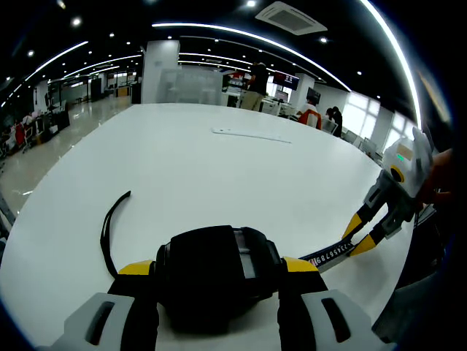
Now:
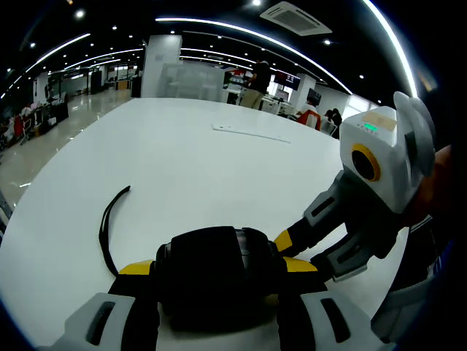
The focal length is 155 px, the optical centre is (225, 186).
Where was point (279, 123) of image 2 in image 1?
[280, 124]
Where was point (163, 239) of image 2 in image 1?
[163, 241]
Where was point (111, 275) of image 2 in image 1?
[111, 277]
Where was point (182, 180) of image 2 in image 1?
[182, 184]
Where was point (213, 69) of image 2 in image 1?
[212, 73]
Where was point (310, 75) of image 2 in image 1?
[308, 75]
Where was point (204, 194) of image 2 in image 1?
[204, 197]
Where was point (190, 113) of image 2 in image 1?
[189, 118]
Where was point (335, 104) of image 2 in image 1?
[334, 102]
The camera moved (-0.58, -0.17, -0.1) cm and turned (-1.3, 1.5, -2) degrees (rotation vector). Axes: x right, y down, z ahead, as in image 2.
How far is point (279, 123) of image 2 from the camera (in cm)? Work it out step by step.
Same point in image 1: (280, 124)
Lens distortion: too large to triangulate
Estimated depth ≈ 79.7 cm
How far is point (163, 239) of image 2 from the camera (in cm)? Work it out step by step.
Same point in image 1: (163, 241)
Lens distortion: too large to triangulate
Estimated depth ≈ 15.4 cm
